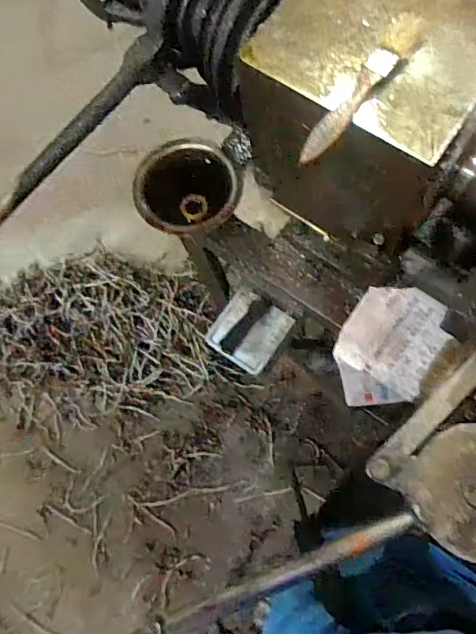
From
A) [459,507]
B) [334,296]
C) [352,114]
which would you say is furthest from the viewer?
[334,296]

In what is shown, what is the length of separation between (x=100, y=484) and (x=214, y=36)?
1.169m

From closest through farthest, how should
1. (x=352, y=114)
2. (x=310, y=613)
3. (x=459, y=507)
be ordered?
(x=352, y=114) → (x=459, y=507) → (x=310, y=613)

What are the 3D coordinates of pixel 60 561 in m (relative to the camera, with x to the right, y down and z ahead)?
(-0.411, 0.576, 1.301)

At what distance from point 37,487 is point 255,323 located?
3.094 ft

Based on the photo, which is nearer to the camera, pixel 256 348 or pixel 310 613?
pixel 310 613

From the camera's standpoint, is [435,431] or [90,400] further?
[90,400]

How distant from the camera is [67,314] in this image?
50.97 inches

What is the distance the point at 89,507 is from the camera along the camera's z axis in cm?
132.5

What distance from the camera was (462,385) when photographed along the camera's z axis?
0.405 meters

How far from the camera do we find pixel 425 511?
394mm

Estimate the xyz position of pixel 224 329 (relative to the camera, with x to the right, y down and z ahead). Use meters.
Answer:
(-0.013, 0.014, 0.686)

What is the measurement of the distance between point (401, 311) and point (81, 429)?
1.014 meters

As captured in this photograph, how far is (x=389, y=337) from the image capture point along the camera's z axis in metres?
0.587

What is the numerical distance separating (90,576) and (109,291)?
683 mm

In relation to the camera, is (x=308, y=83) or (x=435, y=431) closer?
(x=308, y=83)

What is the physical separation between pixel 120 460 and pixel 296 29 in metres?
1.181

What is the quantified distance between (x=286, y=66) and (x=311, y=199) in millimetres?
262

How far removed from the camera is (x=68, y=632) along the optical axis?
129.6 cm

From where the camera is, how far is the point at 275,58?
36.2cm

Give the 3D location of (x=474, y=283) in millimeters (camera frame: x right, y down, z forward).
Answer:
(235, -34, 462)

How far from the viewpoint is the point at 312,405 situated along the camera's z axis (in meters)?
1.279

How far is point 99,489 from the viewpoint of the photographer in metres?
1.331
